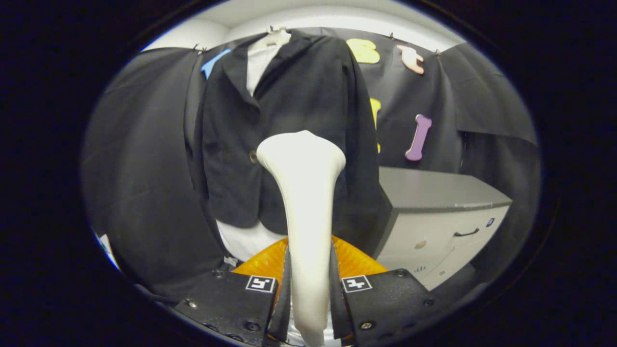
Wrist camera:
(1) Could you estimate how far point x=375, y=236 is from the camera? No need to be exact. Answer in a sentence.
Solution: The distance between the lens and point x=375, y=236 is 33 cm.
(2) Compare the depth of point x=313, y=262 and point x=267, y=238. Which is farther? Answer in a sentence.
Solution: Of point x=313, y=262 and point x=267, y=238, the more distant from the viewpoint is point x=267, y=238.
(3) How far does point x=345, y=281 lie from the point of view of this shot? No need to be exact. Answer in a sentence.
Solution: Along the camera's viewing axis, point x=345, y=281 is 6 cm out.
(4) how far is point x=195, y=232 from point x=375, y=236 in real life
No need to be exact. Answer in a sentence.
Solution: The distance from point x=375, y=236 to point x=195, y=232 is 121 cm.
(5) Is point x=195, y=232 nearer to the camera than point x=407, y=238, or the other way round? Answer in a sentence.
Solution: Of point x=407, y=238 and point x=195, y=232, nearest the camera position is point x=407, y=238.
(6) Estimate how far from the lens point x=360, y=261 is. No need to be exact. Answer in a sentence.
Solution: The distance from the camera to point x=360, y=261 is 9 cm.
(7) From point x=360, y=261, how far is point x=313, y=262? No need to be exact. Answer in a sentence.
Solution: The segment joining point x=360, y=261 and point x=313, y=262 has a length of 3 cm.
